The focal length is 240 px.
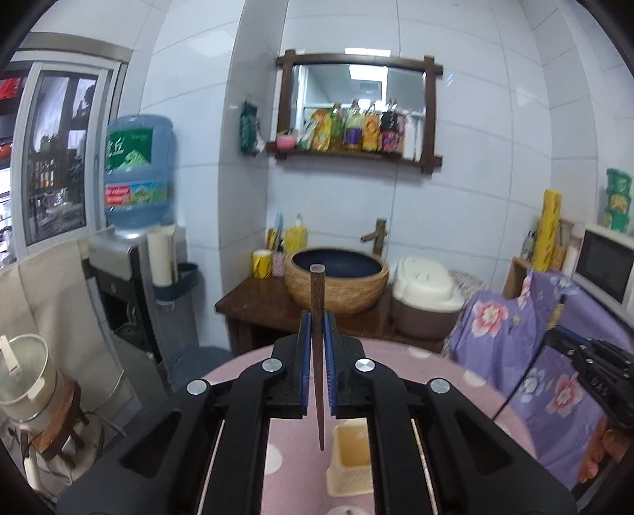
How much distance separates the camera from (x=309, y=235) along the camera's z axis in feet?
3.757

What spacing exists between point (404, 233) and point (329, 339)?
3.425 feet

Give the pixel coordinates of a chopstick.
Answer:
(318, 357)

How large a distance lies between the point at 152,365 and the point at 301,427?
2.146 ft

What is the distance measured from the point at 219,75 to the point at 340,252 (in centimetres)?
85.2

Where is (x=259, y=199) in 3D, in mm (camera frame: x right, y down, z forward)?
(-259, -259, 1055)

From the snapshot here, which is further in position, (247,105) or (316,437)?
(247,105)

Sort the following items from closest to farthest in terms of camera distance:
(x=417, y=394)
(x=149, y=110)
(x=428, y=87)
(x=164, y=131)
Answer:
(x=417, y=394) < (x=164, y=131) < (x=149, y=110) < (x=428, y=87)

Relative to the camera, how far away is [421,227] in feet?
3.373

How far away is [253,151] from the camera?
823 mm

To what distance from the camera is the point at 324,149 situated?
3.042 feet

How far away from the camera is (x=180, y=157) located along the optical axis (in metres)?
0.735

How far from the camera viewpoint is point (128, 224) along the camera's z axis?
625 mm

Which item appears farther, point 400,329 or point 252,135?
point 252,135

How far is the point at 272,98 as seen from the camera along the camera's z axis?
960mm

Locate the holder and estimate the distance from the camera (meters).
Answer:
(352, 460), 0.257 meters

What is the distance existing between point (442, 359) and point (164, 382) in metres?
0.981

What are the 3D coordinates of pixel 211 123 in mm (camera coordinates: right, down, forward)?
(-356, -450, 677)

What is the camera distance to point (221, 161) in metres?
0.728
